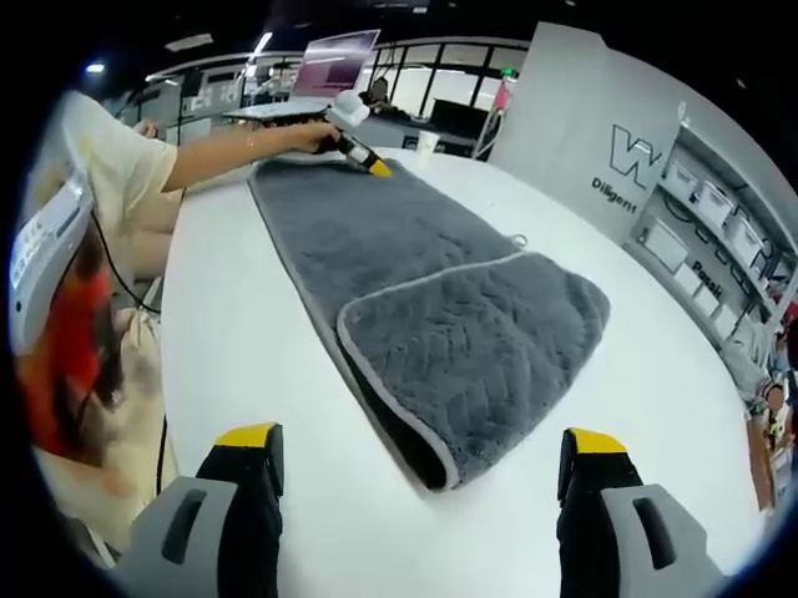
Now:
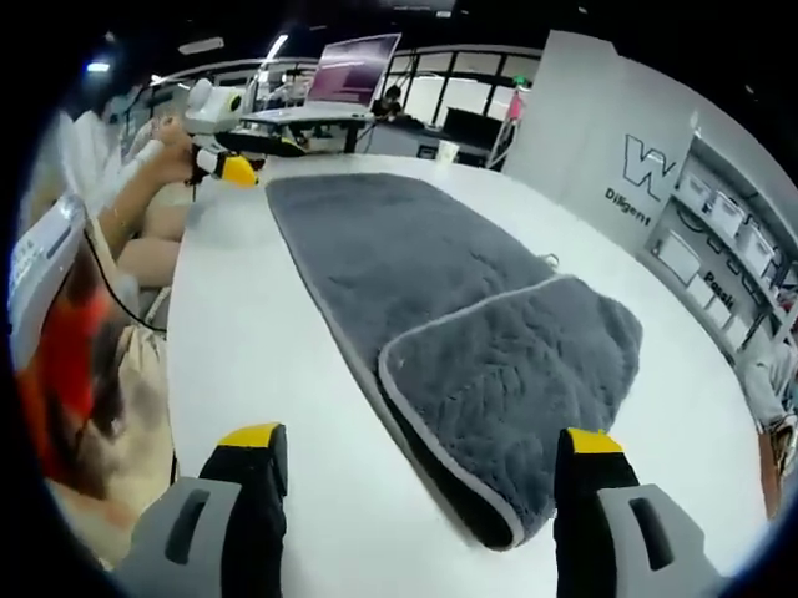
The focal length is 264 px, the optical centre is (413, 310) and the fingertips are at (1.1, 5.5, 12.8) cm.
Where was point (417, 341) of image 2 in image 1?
[374, 303]
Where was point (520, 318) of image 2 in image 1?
[476, 288]
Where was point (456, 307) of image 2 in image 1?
[415, 276]
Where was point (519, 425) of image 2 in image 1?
[463, 376]
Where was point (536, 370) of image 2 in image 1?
[486, 331]
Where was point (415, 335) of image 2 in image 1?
[373, 298]
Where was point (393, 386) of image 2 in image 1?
[348, 339]
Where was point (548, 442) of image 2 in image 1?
[494, 397]
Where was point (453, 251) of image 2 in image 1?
[420, 229]
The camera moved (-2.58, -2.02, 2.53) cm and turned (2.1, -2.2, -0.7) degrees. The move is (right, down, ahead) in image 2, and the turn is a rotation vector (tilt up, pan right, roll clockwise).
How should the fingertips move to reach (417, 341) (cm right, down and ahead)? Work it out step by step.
Match in image 1: (374, 303)
Lens distortion: small
Without the rotation = (374, 303) rotated by (-2.1, 2.2, 0.7) degrees = (384, 312)
Shift in x = 384 - 417 = -33 px
Pixels from centre = 384 - 413 = -29 px
Depth = (focal length * move right - pixels from centre * move ahead) / shift = (264 * (-2.58) - (-29) * 2.53) / (-33) = (-681.12 - (-73.37)) / (-33) = -607.75 / (-33) = 18.4 cm
Right of the camera = (x - centre x) * depth / focal length = (417 - 413) * 18.4 / 264 = 0.3 cm
Down from the camera = (y - centre y) * depth / focal length = (341 - 310) * 18.4 / 264 = 2.2 cm
Offset = (right, down, depth) - fingertips = (0.3, 2.2, 18.4) - (1.1, 5.5, 12.8) = (-0.8, -3.3, 5.6) cm
Between the fingers? no
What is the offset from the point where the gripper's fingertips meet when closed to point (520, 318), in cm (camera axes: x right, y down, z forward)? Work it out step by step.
Match in image 1: (476, 288)
Lens distortion: too large to triangulate
Estimated depth ~ 22.9 cm
Right of the camera ~ 9.8 cm
Down from the camera ~ 0.7 cm
Offset = (right, down, depth) - fingertips = (9.8, 0.7, 22.9) - (1.1, 5.5, 12.8) = (8.7, -4.8, 10.1) cm
Between the fingers? no
